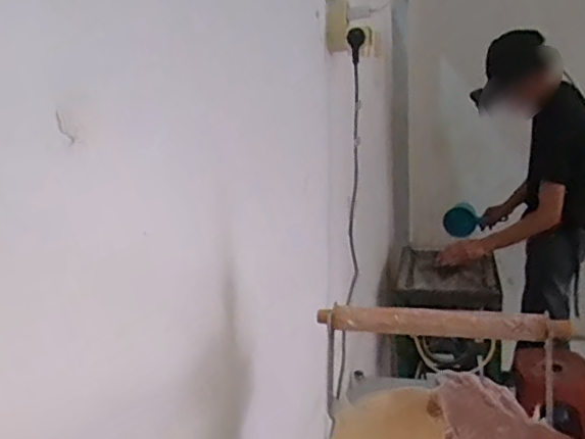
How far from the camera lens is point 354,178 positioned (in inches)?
47.93

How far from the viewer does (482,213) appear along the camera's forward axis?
2.419 meters

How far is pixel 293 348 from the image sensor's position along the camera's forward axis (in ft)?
3.710

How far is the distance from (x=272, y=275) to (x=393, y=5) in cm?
152.3

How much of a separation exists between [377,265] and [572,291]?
2.368 ft

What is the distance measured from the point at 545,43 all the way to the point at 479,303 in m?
0.878

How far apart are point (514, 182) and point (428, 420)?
170.7cm

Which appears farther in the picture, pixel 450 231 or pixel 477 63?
pixel 450 231

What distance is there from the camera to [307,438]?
108.5cm

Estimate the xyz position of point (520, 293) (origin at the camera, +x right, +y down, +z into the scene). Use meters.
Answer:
(0.907, 0.295, 2.327)

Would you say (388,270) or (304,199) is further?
(388,270)

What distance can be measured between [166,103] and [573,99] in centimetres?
143.7

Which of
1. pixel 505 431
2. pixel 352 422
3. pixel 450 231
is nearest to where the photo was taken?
pixel 505 431

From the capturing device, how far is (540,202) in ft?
6.816

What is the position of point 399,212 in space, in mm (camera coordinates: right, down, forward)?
(510, -32, 2779)

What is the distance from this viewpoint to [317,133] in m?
1.188

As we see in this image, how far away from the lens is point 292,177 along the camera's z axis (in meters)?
1.209

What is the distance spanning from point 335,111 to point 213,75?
252mm

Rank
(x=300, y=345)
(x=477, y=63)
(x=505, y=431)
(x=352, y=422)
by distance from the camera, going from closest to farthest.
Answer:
1. (x=505, y=431)
2. (x=352, y=422)
3. (x=300, y=345)
4. (x=477, y=63)

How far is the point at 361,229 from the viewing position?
2.014 m

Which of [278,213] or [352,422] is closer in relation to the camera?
[352,422]

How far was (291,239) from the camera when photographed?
1.172 metres

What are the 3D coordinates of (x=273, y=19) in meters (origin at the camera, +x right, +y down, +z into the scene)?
(-0.037, -0.378, 1.105)
